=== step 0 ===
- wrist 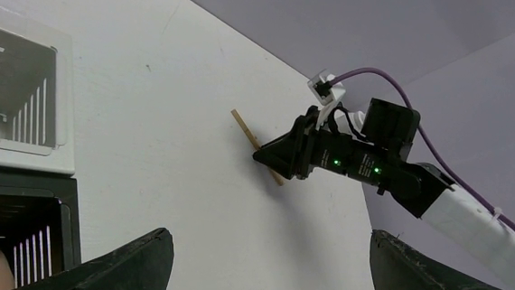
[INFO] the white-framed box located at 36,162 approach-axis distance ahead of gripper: 66 millimetres
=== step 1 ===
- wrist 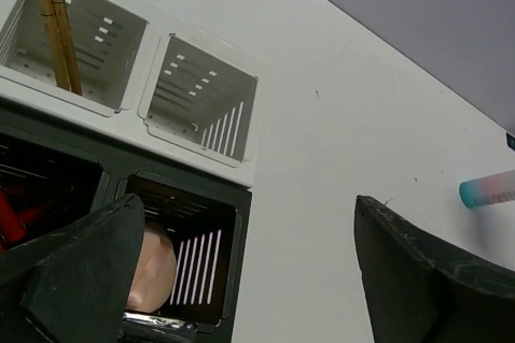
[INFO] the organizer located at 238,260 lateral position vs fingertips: Left 10 millimetres
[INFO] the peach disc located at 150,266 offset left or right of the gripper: Left 76 millimetres
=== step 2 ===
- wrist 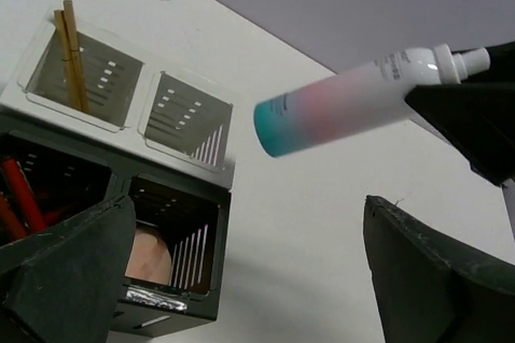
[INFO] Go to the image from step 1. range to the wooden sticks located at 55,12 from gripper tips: 210 millimetres
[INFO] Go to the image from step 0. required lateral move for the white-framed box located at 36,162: Left
